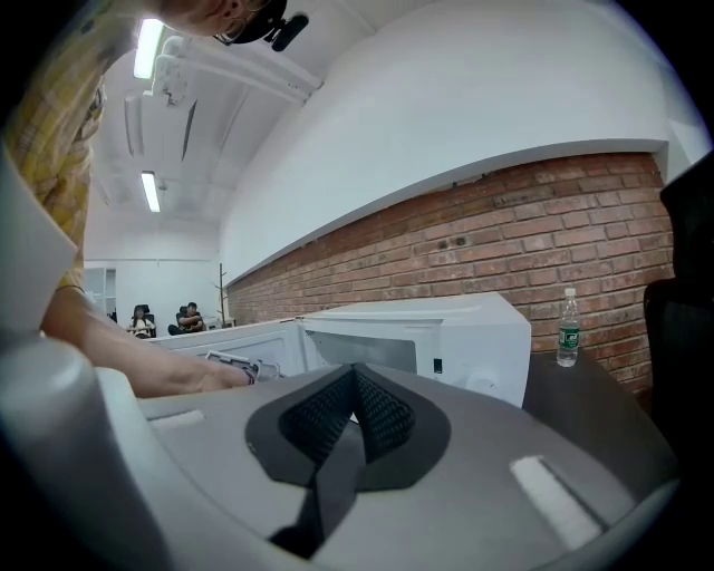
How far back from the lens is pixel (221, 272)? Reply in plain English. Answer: Pixel (221, 272) lies at roughly 235.6 cm from the camera.
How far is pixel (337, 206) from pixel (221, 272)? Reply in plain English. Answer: As the crow flies, pixel (337, 206) to pixel (221, 272) is 266.6 cm.
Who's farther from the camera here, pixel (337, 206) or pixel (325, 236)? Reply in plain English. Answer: For pixel (337, 206) versus pixel (325, 236), the deeper object is pixel (325, 236).
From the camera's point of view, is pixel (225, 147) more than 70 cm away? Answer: Yes.
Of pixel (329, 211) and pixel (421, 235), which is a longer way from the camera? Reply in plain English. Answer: Given pixel (329, 211) and pixel (421, 235), the farther one from the lens is pixel (329, 211).
